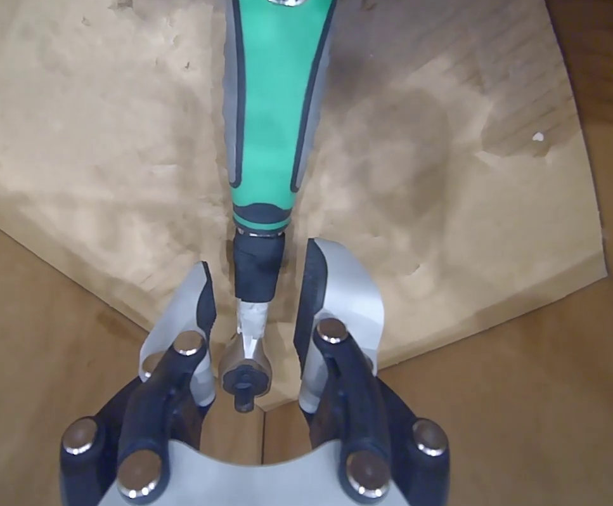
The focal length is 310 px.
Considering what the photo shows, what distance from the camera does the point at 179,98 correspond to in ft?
0.324

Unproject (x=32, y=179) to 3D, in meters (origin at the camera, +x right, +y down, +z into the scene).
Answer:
(-0.114, -0.030, 0.112)

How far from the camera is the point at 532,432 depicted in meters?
0.135

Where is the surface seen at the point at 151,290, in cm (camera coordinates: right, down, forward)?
(-8.0, 2.1, 15.0)

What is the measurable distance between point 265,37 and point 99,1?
2.30 inches

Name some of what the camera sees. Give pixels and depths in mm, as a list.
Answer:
- box floor [62,106]: 97 mm
- ratchet wrench [274,106]: 82 mm

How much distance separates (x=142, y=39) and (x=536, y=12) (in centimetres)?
12.2

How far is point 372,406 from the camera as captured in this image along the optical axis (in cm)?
7.2

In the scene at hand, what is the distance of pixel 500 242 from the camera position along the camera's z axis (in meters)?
0.140

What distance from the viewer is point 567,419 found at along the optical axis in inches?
5.13

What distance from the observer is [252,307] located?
13.3 cm

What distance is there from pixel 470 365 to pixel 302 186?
13.0cm

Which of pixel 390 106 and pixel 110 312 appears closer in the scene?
pixel 390 106

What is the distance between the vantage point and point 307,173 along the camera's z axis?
0.386 feet

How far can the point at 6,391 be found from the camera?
101mm

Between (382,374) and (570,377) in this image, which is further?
(382,374)

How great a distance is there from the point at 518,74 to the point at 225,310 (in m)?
0.156

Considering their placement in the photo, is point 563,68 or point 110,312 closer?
point 563,68
